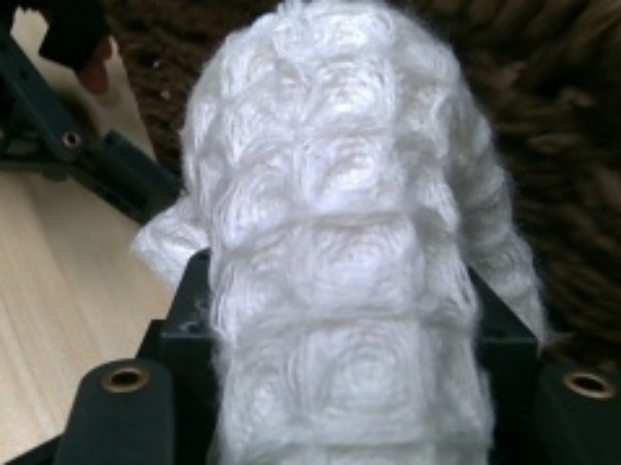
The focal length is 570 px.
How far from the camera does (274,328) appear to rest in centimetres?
6.4

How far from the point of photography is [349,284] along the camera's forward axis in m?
0.063

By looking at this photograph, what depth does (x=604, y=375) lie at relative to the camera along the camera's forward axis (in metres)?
0.073

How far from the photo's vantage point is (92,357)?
16.9 cm

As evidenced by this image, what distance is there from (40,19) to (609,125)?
312mm

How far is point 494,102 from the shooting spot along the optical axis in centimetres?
7.0

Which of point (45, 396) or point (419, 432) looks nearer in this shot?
point (419, 432)

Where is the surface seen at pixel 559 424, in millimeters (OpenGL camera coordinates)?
(27, -21, -63)

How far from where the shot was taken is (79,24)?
0.208 metres

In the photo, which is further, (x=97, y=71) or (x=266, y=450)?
(x=97, y=71)

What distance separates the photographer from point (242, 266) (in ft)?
0.227

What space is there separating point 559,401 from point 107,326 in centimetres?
14.4

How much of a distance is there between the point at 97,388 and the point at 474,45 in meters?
0.065

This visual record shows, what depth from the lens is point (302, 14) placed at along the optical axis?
0.247 feet

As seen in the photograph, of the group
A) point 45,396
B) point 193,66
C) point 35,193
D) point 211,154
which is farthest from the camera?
point 35,193

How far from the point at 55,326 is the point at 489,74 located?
0.510 feet

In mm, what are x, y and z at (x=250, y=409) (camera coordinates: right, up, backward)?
(-7, -20, -62)

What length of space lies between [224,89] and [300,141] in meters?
0.016

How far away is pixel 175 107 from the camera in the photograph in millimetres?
160

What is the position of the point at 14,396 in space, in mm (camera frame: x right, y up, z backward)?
(-88, -49, -160)

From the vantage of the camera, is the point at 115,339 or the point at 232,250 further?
the point at 115,339

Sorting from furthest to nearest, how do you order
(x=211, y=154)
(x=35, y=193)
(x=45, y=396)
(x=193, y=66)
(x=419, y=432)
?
(x=35, y=193)
(x=45, y=396)
(x=193, y=66)
(x=211, y=154)
(x=419, y=432)
